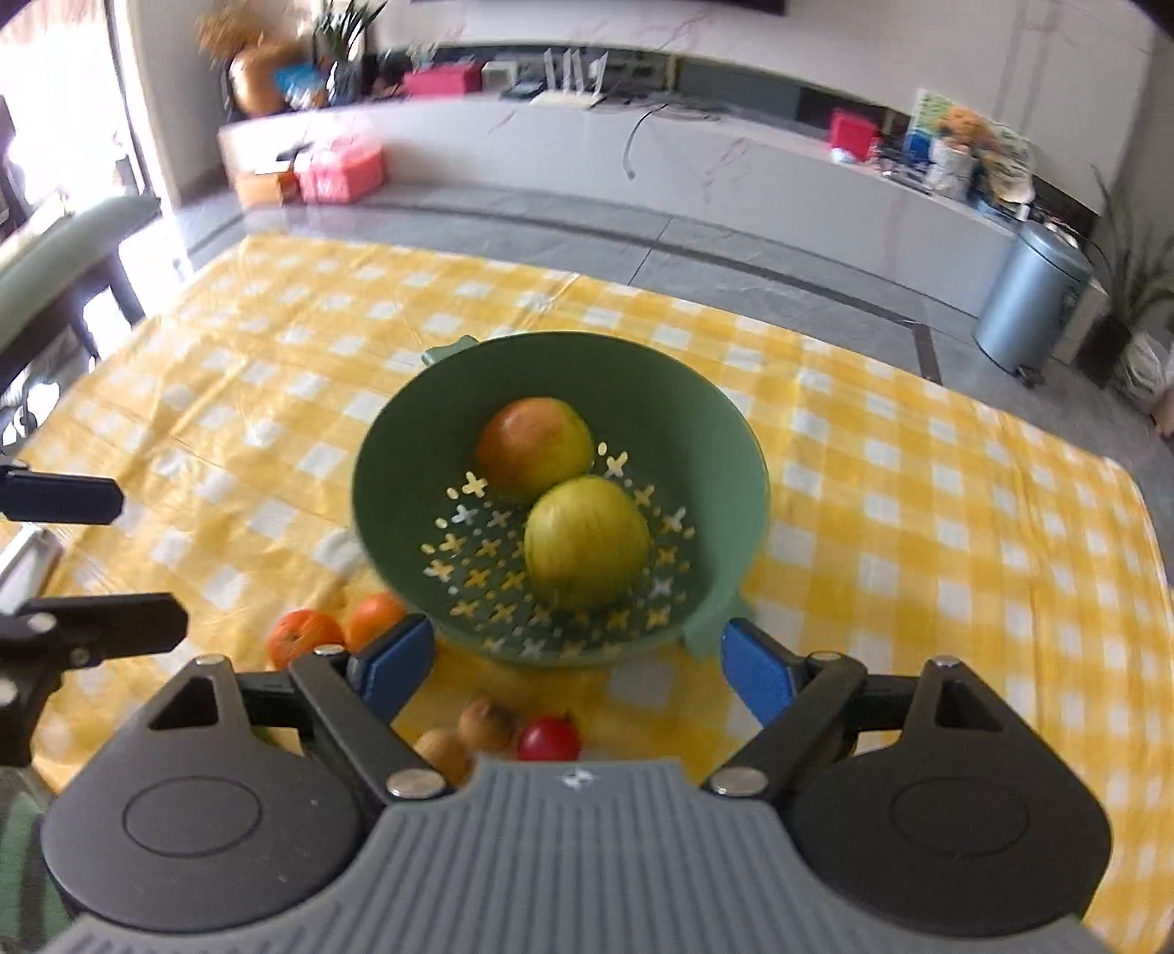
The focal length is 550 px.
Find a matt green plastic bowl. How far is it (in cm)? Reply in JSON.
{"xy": [434, 531], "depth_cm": 30.5}
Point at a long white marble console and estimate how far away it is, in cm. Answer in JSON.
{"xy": [731, 173], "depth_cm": 132.0}
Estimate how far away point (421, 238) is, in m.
1.394
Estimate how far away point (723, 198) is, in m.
1.389
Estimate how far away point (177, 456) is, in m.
0.351
